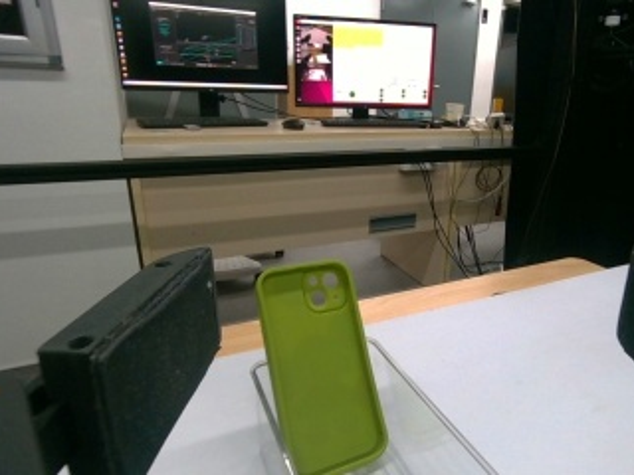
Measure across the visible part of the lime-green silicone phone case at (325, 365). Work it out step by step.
Real span ≈ 7.3 cm
Opposite edges: (272, 377), (367, 356)
Span in pixels = √((367 − 272)² + (377 − 356)²) = 97 px
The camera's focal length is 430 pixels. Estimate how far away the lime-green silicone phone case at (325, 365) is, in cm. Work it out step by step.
Distance from the camera = focal length × real span / span in pixels = 430 × 7.3 / 97 = 32.4 cm
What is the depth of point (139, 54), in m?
1.519
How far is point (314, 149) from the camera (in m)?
1.463
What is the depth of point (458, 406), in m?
0.380
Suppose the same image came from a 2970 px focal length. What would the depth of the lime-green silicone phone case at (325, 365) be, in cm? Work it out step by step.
Distance from the camera = focal length × real span / span in pixels = 2970 × 7.3 / 97 = 223.5 cm
